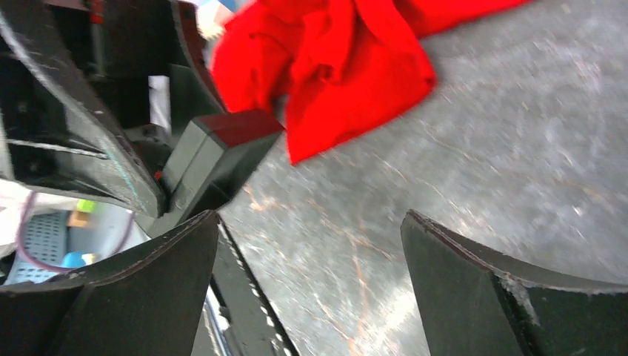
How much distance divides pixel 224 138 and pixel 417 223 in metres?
0.088

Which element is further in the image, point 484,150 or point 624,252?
point 484,150

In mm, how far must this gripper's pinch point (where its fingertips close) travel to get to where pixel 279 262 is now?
157

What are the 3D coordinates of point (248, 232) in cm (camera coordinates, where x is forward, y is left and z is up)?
(33.5, 6.7, -5.6)

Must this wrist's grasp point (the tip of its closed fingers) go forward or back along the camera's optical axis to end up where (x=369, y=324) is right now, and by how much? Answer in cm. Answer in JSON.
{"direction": "forward", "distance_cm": 6.8}

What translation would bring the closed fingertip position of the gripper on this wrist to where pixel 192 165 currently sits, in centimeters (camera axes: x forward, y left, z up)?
(-0.8, 5.1, 2.3)

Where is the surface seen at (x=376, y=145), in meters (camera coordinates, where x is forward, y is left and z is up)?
(0.260, -0.052, 0.027)

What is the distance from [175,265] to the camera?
0.101m

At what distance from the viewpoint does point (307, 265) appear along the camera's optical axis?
0.269 metres

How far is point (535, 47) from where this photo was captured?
202 millimetres

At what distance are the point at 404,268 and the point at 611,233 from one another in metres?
0.108

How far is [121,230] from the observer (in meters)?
0.563

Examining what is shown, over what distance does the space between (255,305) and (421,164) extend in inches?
7.59

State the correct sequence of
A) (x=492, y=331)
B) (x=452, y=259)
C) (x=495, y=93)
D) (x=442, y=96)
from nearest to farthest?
(x=492, y=331) < (x=452, y=259) < (x=495, y=93) < (x=442, y=96)

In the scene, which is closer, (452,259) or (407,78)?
(452,259)

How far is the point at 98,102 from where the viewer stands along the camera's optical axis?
0.477 feet

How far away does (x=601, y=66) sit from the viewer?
176 mm

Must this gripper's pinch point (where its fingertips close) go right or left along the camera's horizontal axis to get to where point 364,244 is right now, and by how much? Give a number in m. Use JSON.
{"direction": "right", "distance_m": 0.041}

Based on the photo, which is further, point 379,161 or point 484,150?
point 379,161

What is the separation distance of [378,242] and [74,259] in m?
0.639

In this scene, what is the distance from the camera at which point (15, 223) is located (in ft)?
2.261

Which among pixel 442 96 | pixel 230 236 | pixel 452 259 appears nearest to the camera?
pixel 452 259

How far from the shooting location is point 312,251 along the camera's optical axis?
10.65 inches

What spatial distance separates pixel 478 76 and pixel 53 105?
25.1cm

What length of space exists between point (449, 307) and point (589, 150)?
138 millimetres

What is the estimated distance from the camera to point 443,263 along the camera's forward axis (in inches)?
3.94

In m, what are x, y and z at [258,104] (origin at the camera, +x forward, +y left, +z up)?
(0.345, 0.058, 0.080)
